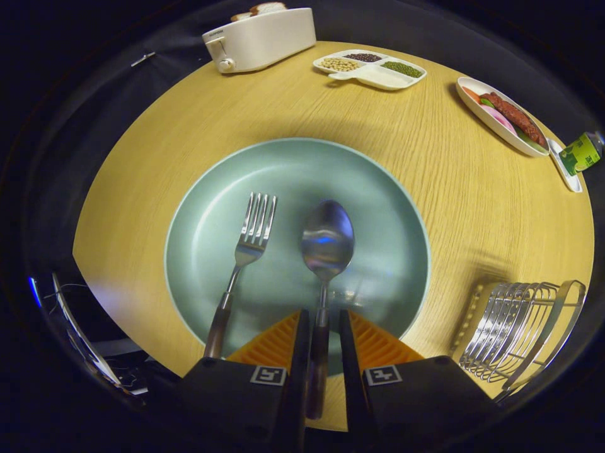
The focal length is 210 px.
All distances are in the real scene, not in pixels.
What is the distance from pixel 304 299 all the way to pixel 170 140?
0.969 ft

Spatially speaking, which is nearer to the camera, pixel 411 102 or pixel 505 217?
pixel 505 217

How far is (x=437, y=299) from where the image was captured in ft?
0.462

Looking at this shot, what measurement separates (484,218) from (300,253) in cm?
18.5

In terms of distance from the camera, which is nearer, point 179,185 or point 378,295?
point 378,295

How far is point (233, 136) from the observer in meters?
0.206

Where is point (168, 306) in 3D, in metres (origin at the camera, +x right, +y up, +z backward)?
(-0.153, -0.098, -0.178)

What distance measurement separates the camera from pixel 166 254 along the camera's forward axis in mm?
145

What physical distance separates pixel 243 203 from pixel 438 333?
0.722ft

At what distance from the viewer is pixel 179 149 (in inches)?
8.61

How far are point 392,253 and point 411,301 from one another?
4.3cm

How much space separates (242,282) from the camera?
0.158 m

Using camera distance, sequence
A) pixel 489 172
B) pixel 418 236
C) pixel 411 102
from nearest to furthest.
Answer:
pixel 418 236, pixel 489 172, pixel 411 102

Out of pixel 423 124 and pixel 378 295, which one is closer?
pixel 378 295

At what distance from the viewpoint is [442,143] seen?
0.556 ft

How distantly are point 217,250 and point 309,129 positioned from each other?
0.529 ft

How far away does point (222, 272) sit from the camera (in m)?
0.161

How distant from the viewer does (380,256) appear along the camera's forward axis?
14.2cm

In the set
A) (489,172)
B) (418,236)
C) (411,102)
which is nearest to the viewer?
(418,236)

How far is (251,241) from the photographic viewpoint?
0.160m

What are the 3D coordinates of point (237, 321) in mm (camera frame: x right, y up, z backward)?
(-55, -88, -147)

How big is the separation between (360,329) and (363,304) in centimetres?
3.5

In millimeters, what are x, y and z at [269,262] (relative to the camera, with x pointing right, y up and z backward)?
(-27, -32, -160)
